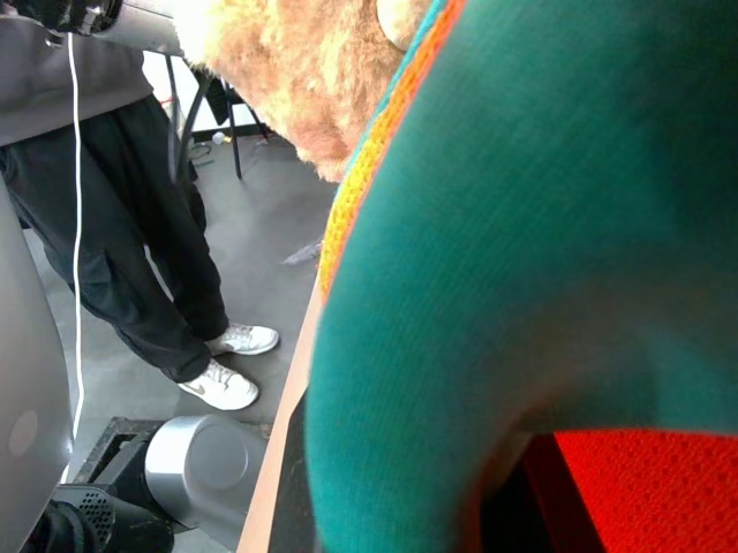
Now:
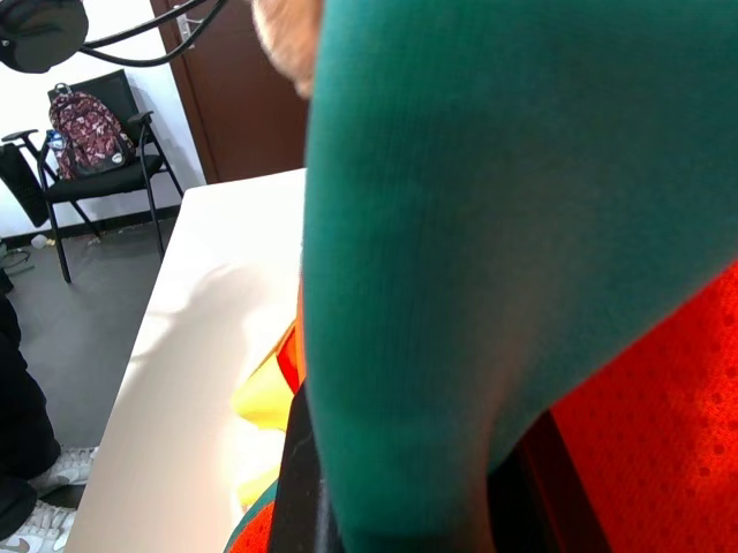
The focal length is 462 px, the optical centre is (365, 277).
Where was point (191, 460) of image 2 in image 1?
hidden
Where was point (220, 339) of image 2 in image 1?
hidden
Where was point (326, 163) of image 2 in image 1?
moved
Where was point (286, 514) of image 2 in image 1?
on the gripper
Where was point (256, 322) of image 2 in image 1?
hidden
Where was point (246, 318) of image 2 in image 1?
hidden
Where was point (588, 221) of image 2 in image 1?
out of view
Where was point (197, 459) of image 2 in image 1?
hidden
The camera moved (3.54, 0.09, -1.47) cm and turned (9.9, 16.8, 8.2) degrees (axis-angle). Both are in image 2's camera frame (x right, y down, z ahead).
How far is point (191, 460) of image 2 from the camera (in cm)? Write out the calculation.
Same point in image 1: hidden, so can't triangulate
Depth by eye ≈ 29.8 cm
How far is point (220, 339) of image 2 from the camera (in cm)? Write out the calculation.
Same point in image 1: hidden, so can't triangulate
Depth by eye ≈ 40.9 cm
